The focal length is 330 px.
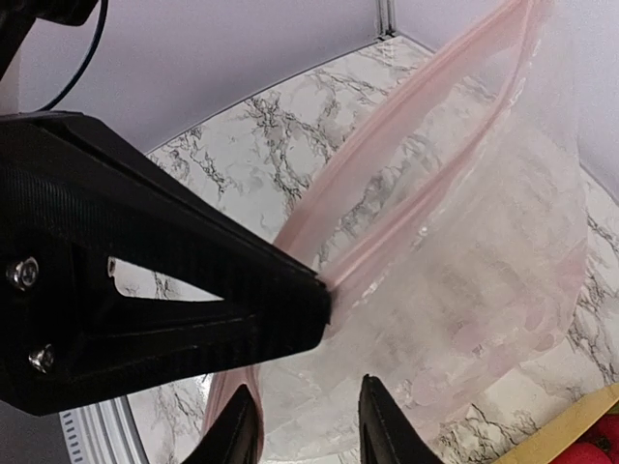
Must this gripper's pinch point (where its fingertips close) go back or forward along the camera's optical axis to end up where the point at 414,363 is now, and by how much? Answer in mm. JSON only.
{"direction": "forward", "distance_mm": 210}

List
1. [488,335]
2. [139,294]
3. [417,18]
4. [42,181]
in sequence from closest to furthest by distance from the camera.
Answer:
1. [42,181]
2. [488,335]
3. [139,294]
4. [417,18]

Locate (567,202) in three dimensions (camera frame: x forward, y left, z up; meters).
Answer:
(0.351, -0.360, 0.036)

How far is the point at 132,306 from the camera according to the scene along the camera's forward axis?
8.1 centimetres

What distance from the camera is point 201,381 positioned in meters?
0.339

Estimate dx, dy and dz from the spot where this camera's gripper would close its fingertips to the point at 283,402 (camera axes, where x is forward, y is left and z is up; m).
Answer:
(0.219, 0.019, -0.126)

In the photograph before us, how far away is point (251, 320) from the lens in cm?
6.8

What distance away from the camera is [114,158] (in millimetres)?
62

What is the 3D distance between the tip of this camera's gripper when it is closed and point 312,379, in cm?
24.7

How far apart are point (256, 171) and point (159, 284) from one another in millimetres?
212

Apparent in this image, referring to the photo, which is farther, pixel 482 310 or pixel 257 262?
pixel 482 310

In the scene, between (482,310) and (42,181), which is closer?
(42,181)

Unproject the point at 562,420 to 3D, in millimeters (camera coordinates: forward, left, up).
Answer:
(216, -252, -184)

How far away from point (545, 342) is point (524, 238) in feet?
0.425

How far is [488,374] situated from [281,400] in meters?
0.215

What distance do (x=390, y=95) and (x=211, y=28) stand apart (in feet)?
1.125

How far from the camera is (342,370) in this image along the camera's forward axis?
1.043ft

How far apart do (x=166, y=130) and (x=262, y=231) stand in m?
0.355

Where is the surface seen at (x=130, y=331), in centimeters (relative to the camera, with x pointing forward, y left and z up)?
(7.1, 4.1, -2.4)

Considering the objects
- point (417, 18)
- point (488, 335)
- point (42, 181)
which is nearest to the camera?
point (42, 181)

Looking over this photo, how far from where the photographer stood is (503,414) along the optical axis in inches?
10.11

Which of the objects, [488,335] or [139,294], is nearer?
[488,335]

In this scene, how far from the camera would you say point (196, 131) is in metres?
0.566

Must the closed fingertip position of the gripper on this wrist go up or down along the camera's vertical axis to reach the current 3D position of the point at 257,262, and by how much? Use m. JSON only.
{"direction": "up", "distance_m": 0.046}

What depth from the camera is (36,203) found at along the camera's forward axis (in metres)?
0.043

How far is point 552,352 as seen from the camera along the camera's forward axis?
0.272 meters

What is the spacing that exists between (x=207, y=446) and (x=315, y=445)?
28.0 centimetres
